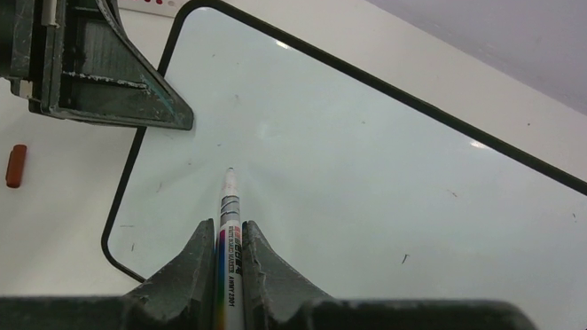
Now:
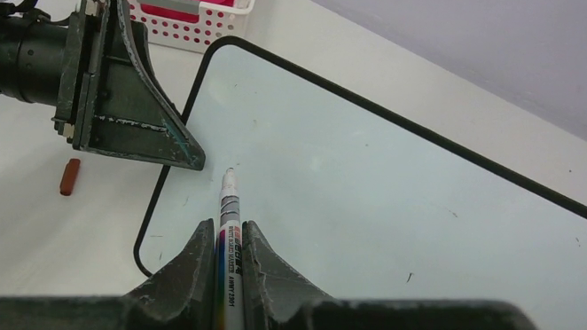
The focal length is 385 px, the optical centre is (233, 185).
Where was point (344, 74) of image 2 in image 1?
[310, 33]
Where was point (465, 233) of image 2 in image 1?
[463, 211]
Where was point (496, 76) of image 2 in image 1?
[460, 31]
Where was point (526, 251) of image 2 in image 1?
[524, 226]
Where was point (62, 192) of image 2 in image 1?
[9, 184]
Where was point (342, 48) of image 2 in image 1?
[306, 3]
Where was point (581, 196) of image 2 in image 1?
[539, 150]
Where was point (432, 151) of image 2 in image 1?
[431, 125]
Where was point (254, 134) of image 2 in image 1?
[232, 112]
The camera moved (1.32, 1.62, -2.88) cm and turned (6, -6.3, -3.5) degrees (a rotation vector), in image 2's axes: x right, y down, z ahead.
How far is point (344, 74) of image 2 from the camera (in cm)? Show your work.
Same point in image 1: (310, 33)
Lens distortion: small
With the camera's turn undone = (310, 33) rotated by (-6, 6.3, 3.5) degrees = (360, 80)
Disparity in x = 360 - 344 = 16 px
Pixels from centre = 360 - 233 = 127 px
Depth = (focal length * move right - pixels from centre * move ahead) / disparity = (385 * 1.32 - 127 * (-2.88)) / 16 = (508.2 - (-365.76)) / 16 = 873.96 / 16 = 54.6 cm
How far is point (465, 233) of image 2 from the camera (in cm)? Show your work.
Same point in image 1: (463, 211)
Lens distortion: small
With the camera's turn undone = (463, 211) rotated by (-6, 6.3, 3.5) degrees = (525, 272)
Disparity in x = 525 - 465 = 60 px
Pixels from centre = 525 - 233 = 292 px
Depth = (focal length * move right - pixels from centre * move ahead) / disparity = (385 * 1.32 - 292 * (-2.88)) / 60 = (508.2 - (-840.96)) / 60 = 1349.16 / 60 = 22.5 cm
